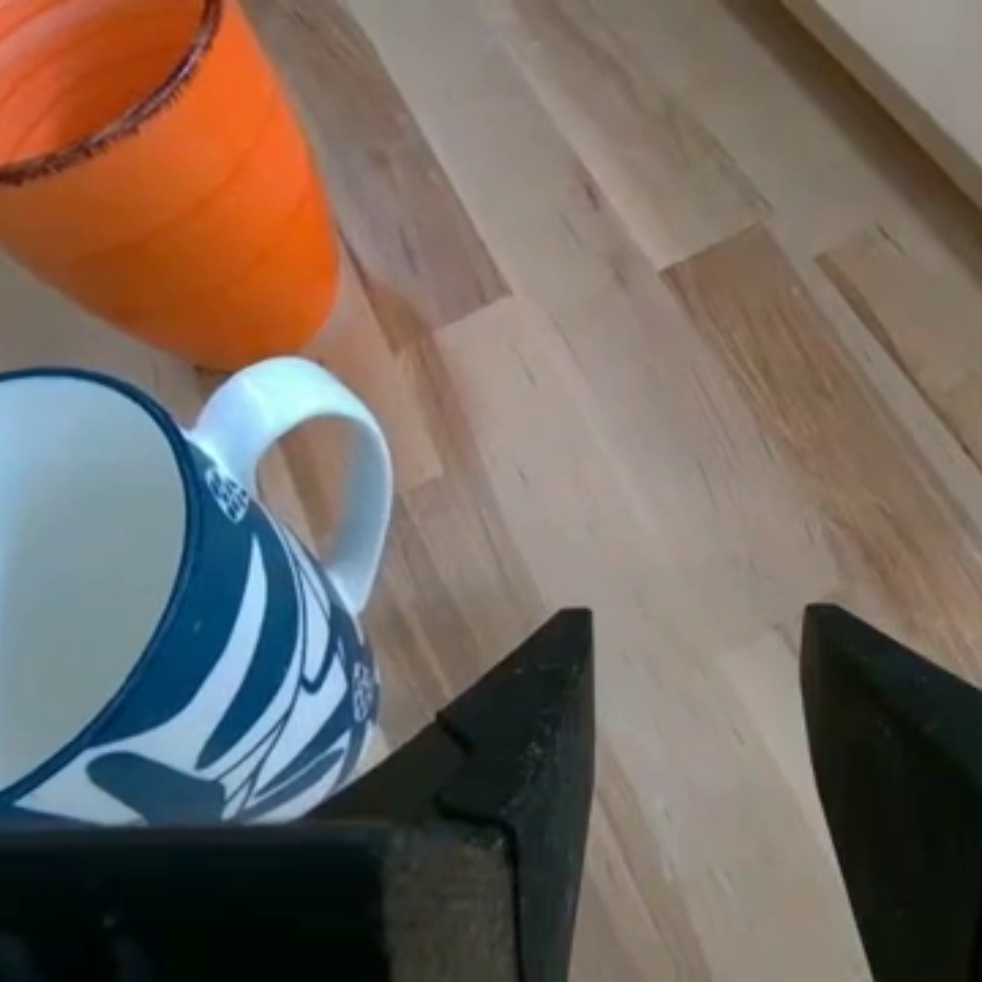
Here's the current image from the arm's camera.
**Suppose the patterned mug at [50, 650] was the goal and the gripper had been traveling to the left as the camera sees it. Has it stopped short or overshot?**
Stopped short

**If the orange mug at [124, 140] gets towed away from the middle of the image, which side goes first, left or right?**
Left

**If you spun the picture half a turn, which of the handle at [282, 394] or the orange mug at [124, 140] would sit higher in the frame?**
The handle

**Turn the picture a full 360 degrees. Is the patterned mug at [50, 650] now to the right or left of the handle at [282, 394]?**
Left

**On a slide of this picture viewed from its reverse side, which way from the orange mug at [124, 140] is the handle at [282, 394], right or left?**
Left

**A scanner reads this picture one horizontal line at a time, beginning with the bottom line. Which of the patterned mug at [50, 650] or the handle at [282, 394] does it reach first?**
The patterned mug

